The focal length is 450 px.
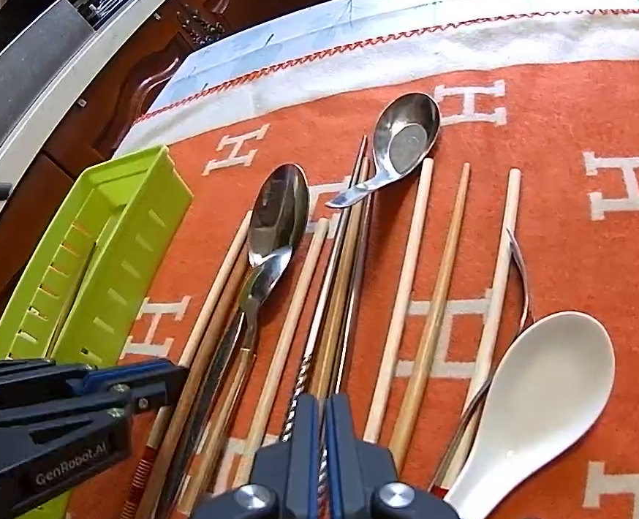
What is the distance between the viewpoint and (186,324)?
0.228 m

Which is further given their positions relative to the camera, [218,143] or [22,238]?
[22,238]

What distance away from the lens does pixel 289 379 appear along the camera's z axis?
0.596ft

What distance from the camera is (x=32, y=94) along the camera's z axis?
45.0 centimetres

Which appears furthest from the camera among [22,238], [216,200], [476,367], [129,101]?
[129,101]

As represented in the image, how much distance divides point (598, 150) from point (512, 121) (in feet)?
0.159

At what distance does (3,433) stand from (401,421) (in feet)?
0.486

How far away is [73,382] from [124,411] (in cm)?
4.0

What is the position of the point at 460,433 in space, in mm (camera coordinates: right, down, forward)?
(48, 58, 137)

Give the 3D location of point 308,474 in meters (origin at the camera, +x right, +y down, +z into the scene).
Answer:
(-0.002, 0.045, 0.086)

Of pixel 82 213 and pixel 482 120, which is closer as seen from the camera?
pixel 482 120

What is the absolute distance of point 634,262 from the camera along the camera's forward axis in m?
0.141

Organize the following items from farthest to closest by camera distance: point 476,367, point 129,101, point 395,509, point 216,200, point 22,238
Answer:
point 129,101
point 22,238
point 216,200
point 476,367
point 395,509

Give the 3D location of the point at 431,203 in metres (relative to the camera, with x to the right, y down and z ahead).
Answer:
(0.051, -0.026, 0.200)

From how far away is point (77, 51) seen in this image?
1.663 feet

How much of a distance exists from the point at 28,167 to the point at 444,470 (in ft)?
1.605

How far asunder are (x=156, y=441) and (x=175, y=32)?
646 mm

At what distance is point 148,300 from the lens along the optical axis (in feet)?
0.835

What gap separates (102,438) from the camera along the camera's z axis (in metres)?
0.152

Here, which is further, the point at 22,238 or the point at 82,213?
the point at 22,238

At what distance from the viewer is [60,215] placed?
300mm

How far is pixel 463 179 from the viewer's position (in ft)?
0.641

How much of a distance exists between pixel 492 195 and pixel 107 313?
21.0 cm
